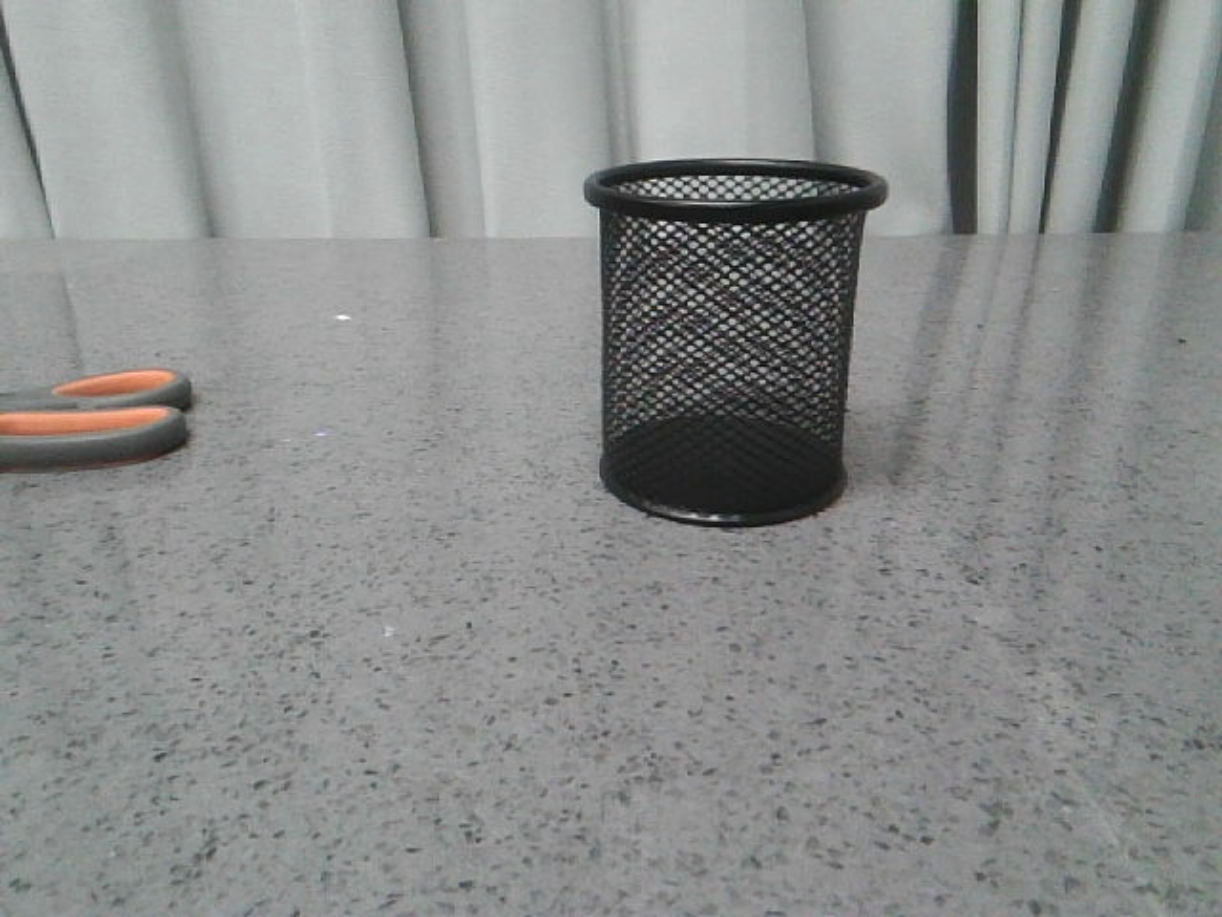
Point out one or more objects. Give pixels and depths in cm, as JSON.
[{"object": "grey and orange scissors", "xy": [126, 415], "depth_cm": 34.5}, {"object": "black mesh pen bucket", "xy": [728, 339], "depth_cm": 25.9}, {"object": "grey-white curtain", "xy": [121, 119], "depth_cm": 63.8}]
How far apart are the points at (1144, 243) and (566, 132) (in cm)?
42.6
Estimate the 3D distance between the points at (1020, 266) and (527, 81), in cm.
38.3
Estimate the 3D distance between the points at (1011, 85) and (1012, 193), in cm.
7.4
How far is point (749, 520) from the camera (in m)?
0.279
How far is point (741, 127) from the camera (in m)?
0.638
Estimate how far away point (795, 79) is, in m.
0.632
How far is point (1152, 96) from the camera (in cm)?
66.9
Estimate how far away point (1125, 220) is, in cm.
70.4
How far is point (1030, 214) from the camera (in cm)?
68.3
